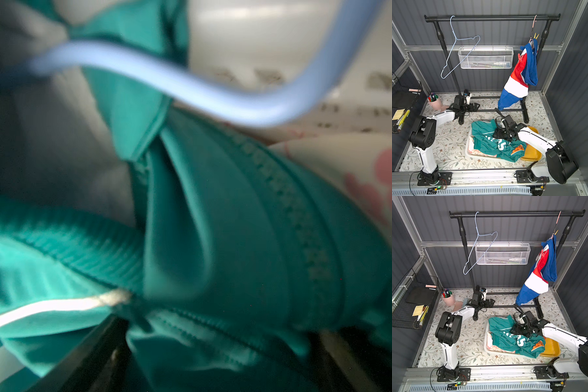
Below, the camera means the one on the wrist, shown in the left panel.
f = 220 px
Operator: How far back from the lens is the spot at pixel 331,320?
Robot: 0.070 m.
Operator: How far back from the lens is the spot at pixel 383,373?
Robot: 0.054 m.
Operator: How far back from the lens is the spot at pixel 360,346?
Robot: 0.063 m.
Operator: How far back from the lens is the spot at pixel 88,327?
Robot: 0.117 m.
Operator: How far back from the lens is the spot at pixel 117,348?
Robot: 0.087 m.
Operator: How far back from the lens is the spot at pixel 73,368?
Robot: 0.068 m.
